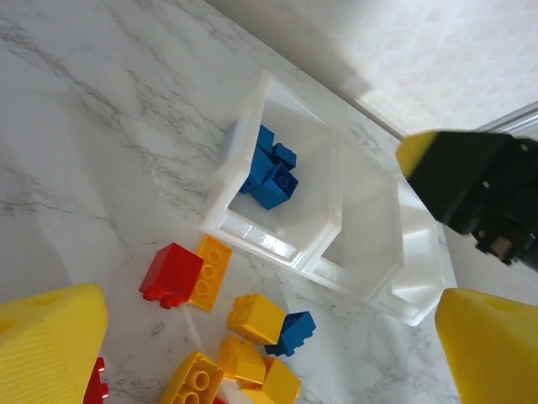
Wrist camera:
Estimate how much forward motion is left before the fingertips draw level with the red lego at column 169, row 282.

The forward offset of the red lego at column 169, row 282 from the gripper's fingertips along the tool axis is 0.120 m.

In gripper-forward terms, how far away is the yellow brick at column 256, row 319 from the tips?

The fingertips would draw level with the yellow brick at column 256, row 319 after a forward move of 0.135 m.

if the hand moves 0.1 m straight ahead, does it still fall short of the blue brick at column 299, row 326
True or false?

true

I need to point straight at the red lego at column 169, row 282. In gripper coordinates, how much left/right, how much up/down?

The in-plane displacement from the gripper axis to the red lego at column 169, row 282 amounts to 0.079 m left and 0.107 m down.

